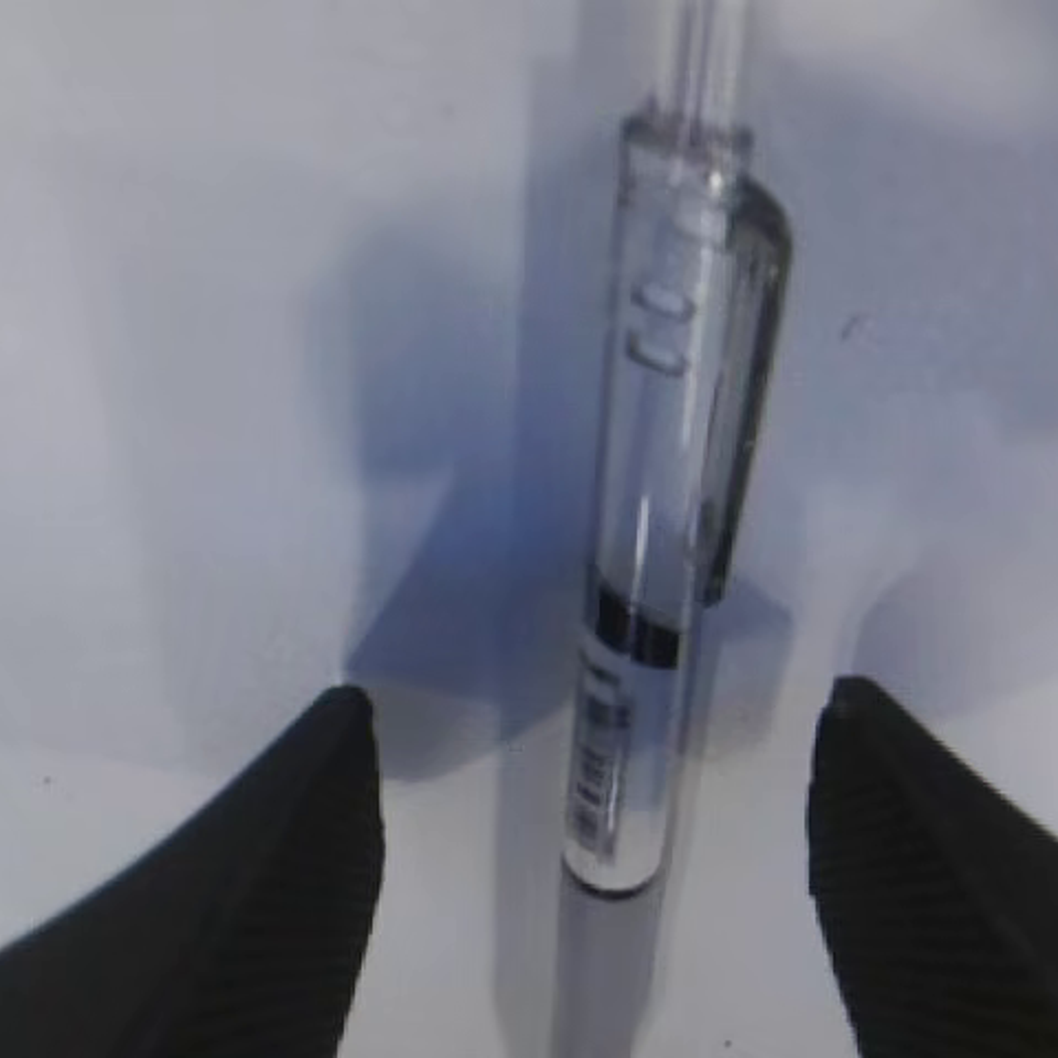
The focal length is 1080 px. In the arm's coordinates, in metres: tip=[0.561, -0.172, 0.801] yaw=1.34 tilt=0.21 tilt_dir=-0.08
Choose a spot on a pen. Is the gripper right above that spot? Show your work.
Pen: pixel (699, 263)
Going straight down, the gripper lands at: (591, 712)
Gap right in the image ≈ 0.009 m
Gap up in the image ≈ 0.053 m
Image right, in the arm's axes = (cos(yaw), sin(yaw)) = (cos(1.34), sin(1.34)) = (0.229, 0.973)
Image up, in the arm's axes = (-sin(yaw), cos(yaw)) = (-0.973, 0.229)
Move = gap right × image right + gap up × image up = 0.009 × (0.229, 0.973) + 0.053 × (-0.973, 0.229) = (-0.050, 0.021) m
New position = tip + move = (0.561, -0.172) + (-0.050, 0.021) = (0.511, -0.151) m
Distance to move = √((-0.050)² + 0.021²) = 0.054 m
Lined up (within 0.02 m)? 0.054 ≥ 0.02, so no
